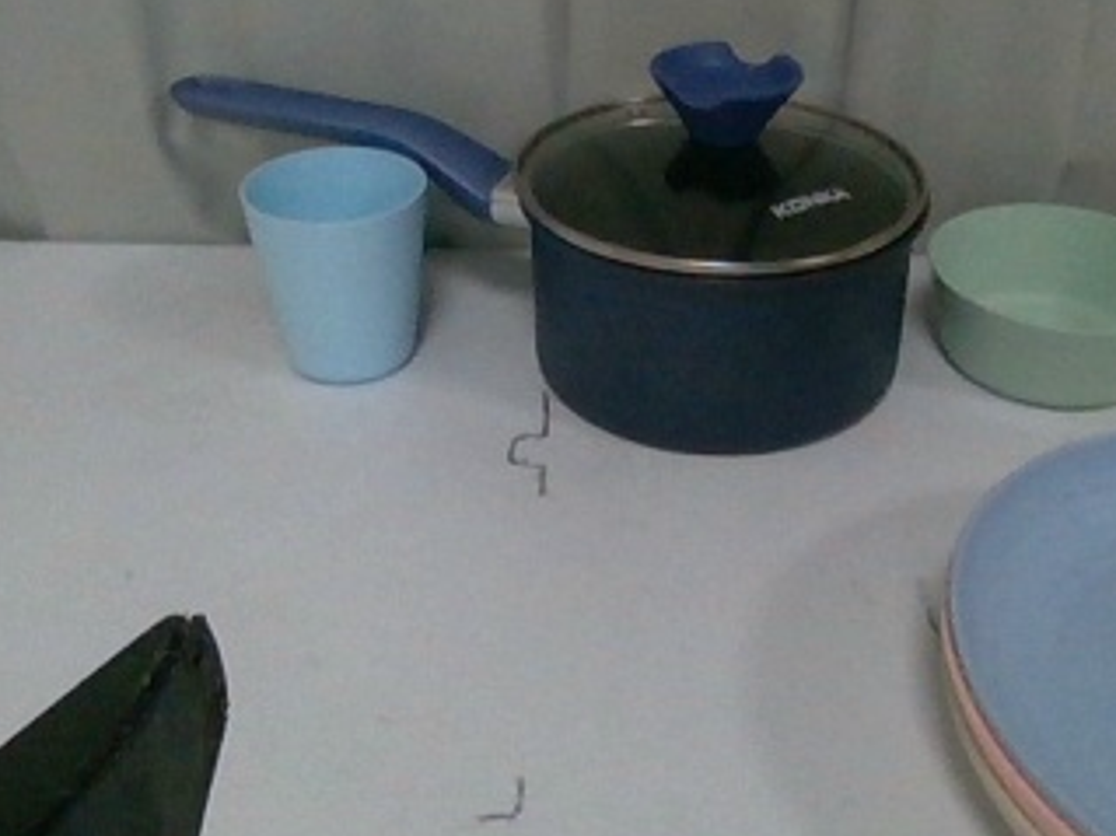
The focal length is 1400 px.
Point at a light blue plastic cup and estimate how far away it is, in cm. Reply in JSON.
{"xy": [344, 236], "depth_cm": 54.8}
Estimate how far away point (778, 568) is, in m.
0.501
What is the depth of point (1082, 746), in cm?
41.3
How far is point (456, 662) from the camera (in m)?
0.457
